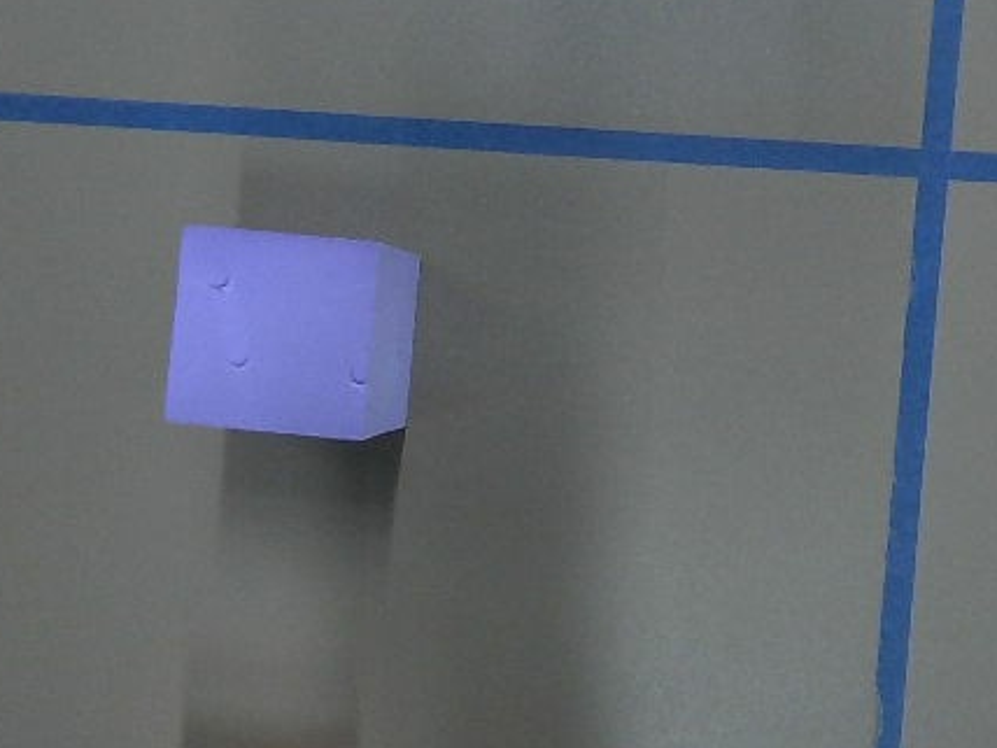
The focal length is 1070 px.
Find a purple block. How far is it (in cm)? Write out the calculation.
Pixel: (294, 327)
Opposite edges: (284, 431), (302, 236)
Size in the image = sqrt((302 - 284)**2 + (431 - 236)**2) = 196 px
Real size ~ 5.9 cm
Distance from the camera = focal length * real size / size in the image = 1070 * 5.9 / 196 = 32.2 cm
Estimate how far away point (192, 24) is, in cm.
38.7
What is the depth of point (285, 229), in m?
0.384
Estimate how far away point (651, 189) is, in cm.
37.5
